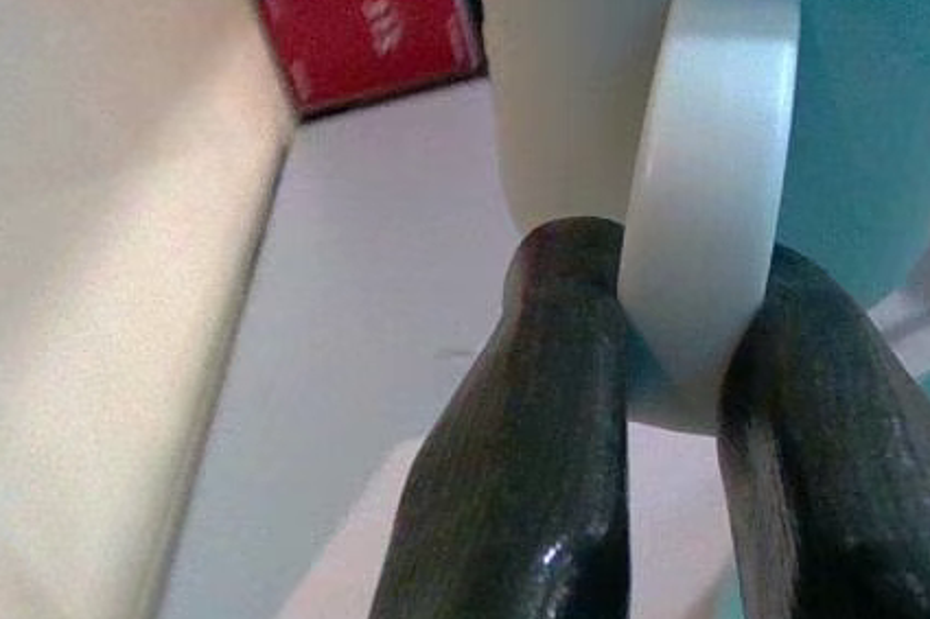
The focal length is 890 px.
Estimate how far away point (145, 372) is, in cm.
33.3
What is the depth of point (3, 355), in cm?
24.8
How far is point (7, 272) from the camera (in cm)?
26.2
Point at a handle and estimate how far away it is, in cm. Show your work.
Location: (714, 134)
Edges: (632, 189), (777, 210)
Span in the image = sqrt((777 - 632)^2 + (210 - 189)^2) = 147 px
Real span ≈ 1.2 cm
Distance = focal length * real span / span in the image = 890 * 1.2 / 147 = 7.3 cm
